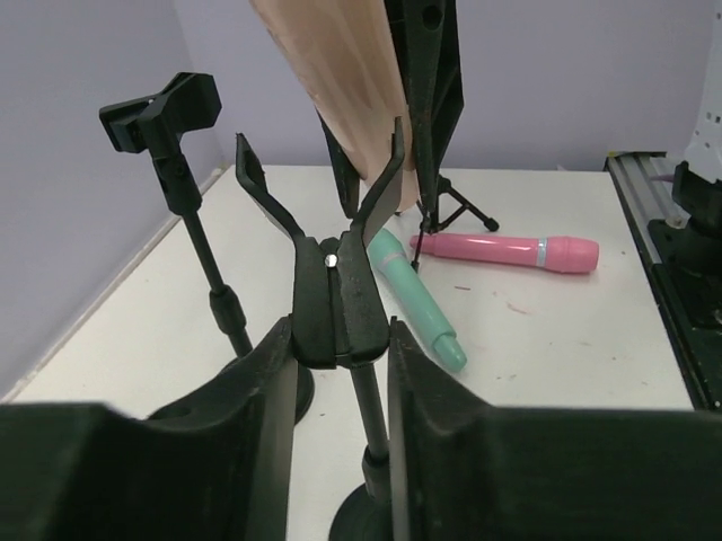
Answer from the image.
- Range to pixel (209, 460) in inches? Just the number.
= 2.5
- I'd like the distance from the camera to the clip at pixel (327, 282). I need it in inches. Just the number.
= 5.3
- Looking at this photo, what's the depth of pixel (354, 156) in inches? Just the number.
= 7.3
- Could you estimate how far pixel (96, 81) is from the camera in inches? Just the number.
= 23.9
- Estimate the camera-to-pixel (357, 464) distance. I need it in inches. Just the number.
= 15.7
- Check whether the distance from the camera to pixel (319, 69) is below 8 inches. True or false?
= True
